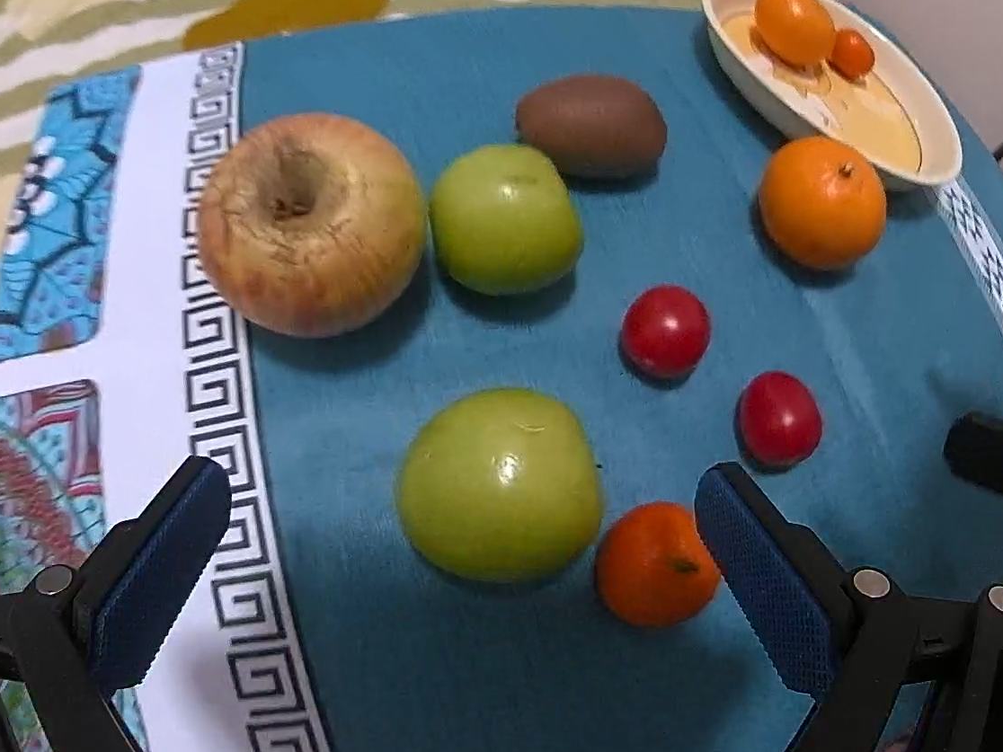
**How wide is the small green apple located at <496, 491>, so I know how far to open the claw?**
approximately 0.052 m

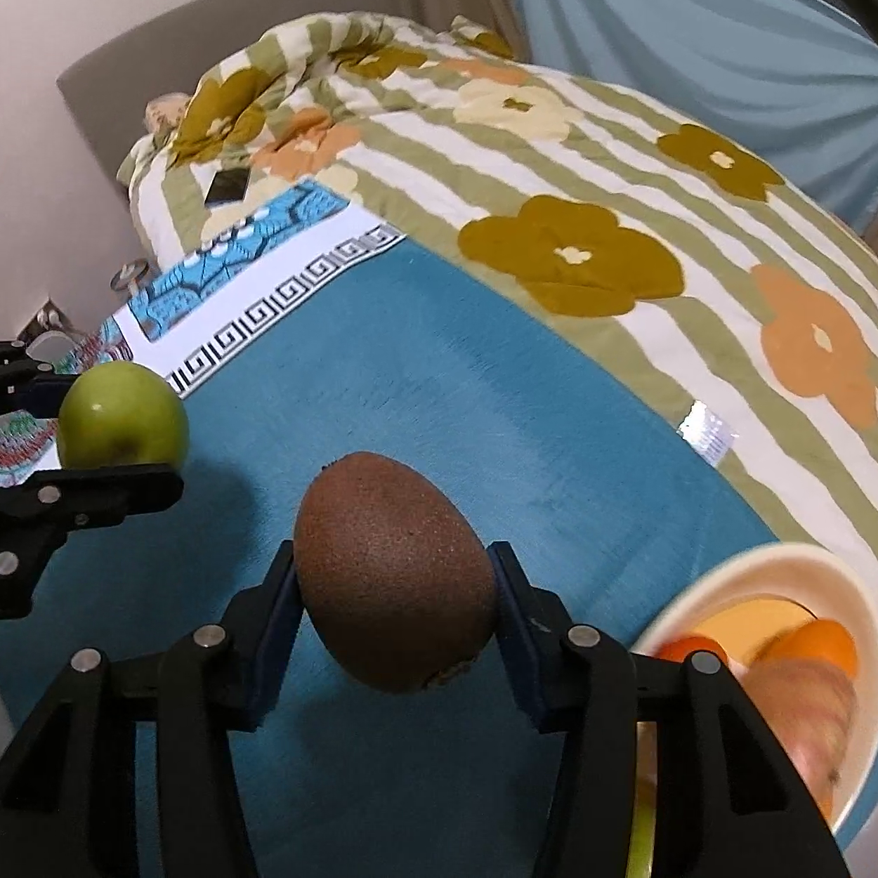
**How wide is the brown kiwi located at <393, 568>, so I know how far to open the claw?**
approximately 0.045 m

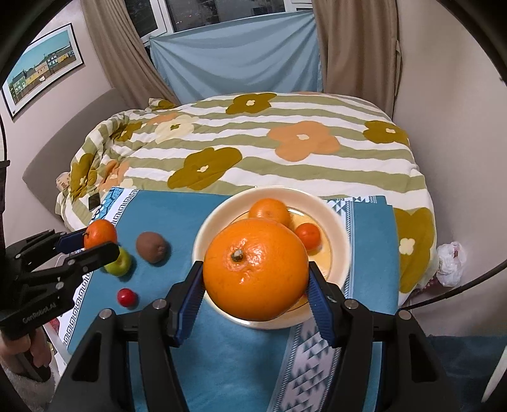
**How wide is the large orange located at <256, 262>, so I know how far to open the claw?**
approximately 0.056 m

